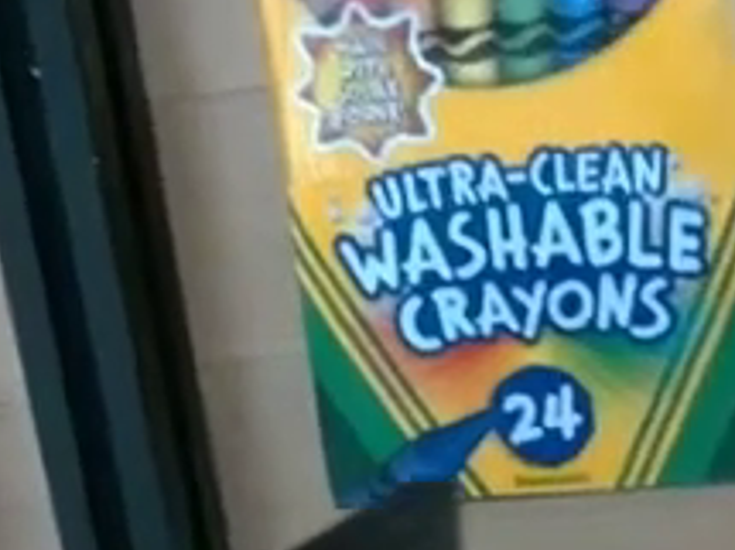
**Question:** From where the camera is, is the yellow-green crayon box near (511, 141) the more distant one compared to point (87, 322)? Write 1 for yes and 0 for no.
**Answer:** 0

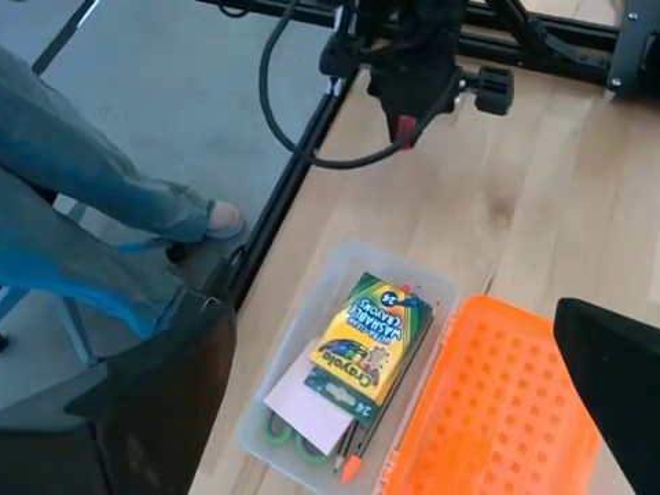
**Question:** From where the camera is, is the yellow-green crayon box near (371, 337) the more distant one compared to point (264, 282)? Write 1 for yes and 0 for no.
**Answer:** 0

